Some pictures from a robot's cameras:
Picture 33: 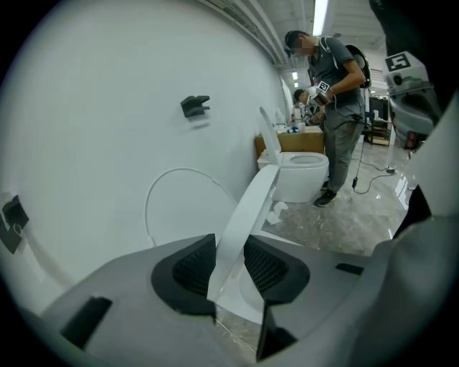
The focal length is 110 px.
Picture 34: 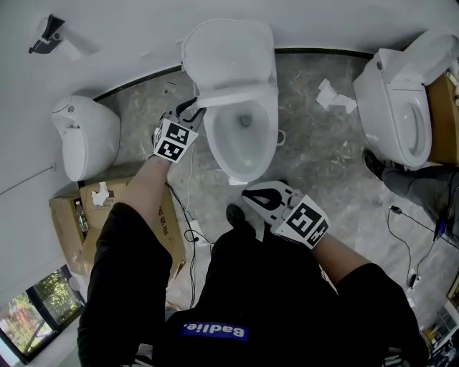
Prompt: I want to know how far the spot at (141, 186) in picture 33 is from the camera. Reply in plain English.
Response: The camera's distance to the spot at (141, 186) in picture 33 comes out to 43.1cm.

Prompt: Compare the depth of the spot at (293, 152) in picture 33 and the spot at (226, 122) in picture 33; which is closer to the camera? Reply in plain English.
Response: The spot at (293, 152) in picture 33 and the spot at (226, 122) in picture 33 differ in depth, and the closer of them is the spot at (226, 122) in picture 33.

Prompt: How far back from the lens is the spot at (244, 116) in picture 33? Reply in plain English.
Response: The depth at the spot at (244, 116) in picture 33 is 110.6cm.

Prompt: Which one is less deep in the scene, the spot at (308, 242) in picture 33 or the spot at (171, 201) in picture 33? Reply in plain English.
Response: Depth-wise, of the spot at (308, 242) in picture 33 and the spot at (171, 201) in picture 33, the nearer is the spot at (171, 201) in picture 33.

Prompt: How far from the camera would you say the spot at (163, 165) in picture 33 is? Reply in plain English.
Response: Along the camera's viewing axis, the spot at (163, 165) in picture 33 is 51.4cm out.

